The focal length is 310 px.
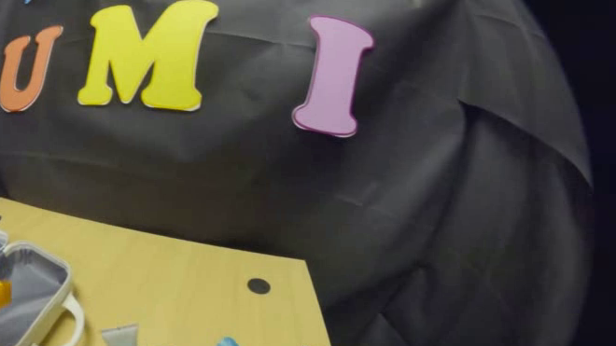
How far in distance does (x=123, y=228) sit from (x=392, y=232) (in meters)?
0.763

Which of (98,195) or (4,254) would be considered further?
(98,195)

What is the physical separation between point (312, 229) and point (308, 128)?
11.88 inches

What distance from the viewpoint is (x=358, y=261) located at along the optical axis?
0.823 meters

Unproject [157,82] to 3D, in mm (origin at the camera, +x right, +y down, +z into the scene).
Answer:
(-329, -255, 587)

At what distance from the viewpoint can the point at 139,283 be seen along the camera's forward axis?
484 mm

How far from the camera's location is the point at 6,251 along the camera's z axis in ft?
1.105

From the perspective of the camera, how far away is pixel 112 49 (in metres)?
0.553

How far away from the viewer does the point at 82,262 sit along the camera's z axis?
1.568ft

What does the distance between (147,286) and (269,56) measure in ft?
2.052

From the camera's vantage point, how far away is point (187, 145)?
2.060 ft

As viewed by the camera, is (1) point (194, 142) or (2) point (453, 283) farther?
(2) point (453, 283)

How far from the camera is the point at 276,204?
720 mm

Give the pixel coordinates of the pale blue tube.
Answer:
(122, 343)

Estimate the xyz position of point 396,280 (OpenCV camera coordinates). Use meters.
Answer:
(0.309, 0.381, 0.882)

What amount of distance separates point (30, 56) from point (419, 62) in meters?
1.130

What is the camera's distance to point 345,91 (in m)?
0.656

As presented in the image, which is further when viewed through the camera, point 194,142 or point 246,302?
point 194,142
